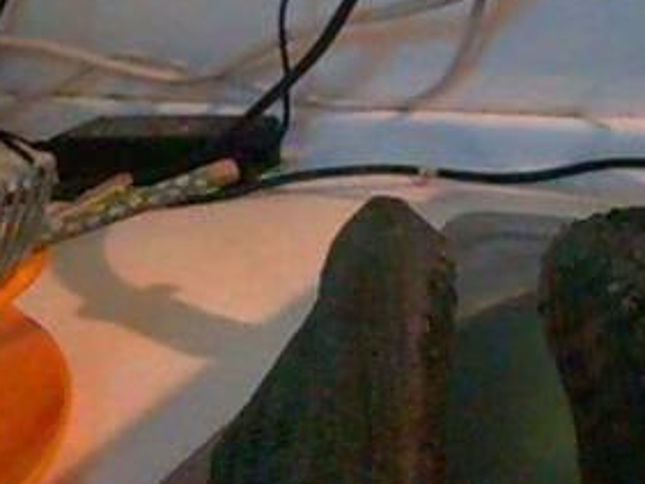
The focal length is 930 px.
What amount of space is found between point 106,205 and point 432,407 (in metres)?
0.258

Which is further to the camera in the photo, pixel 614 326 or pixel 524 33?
pixel 524 33

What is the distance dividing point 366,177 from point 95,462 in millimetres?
269

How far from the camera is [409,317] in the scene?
78mm

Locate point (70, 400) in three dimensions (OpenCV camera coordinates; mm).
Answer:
(-81, 51, 316)

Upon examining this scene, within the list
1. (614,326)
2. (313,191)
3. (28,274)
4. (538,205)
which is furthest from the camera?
(313,191)

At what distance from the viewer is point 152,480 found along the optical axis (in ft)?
0.974

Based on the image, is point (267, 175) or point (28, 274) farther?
point (267, 175)

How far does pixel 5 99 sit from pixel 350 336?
64.8 cm

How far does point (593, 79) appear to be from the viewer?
47.3cm

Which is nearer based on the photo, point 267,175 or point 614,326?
point 614,326

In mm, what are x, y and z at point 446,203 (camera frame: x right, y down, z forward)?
(67, -21, 490)

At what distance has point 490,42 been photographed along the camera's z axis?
490mm

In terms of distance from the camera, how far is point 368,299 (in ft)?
0.265

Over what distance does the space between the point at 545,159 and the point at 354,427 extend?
1.478 ft

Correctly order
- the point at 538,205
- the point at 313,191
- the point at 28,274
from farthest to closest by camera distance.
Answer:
the point at 313,191 → the point at 538,205 → the point at 28,274

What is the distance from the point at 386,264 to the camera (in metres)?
0.088

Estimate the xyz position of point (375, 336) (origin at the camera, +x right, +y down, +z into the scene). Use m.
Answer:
(0.004, 0.008, 0.075)

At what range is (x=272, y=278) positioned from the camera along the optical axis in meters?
0.425

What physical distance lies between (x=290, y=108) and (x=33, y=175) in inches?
12.43

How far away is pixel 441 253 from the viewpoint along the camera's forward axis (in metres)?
0.097

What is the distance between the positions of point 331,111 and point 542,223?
16.7 cm

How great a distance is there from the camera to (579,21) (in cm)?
46.0
